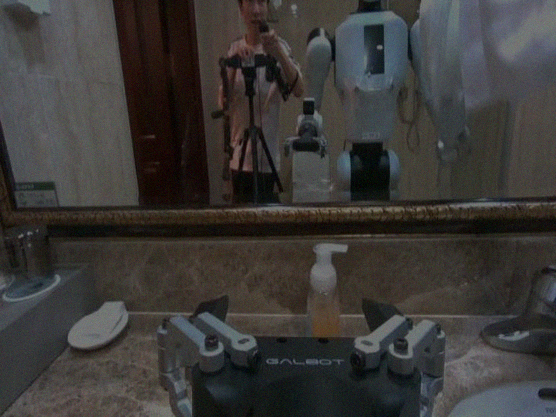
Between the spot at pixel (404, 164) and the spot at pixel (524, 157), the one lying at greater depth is the spot at pixel (404, 164).
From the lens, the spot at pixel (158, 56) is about 5.9 feet away.
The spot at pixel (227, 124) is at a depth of 5.2 feet.
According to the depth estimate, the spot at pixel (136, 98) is 5.5 feet from the camera.
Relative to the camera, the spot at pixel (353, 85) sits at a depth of 3.6 feet.
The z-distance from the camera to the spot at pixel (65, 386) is 1.5 feet.
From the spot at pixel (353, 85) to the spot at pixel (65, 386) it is 3.6 feet.
